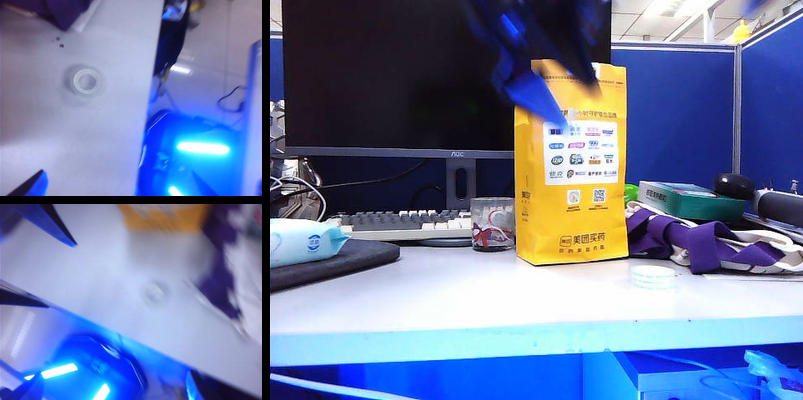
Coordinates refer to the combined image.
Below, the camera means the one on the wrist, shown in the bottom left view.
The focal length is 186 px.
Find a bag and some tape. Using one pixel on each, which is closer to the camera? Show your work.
Bag: at (164, 216), depth ≈ 32.2 cm
Tape: at (153, 292), depth ≈ 37.5 cm
Depths: 32.2 < 37.5
Closer: bag
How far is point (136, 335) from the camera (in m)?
0.370
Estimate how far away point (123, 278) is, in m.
0.388
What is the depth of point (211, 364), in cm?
34.5
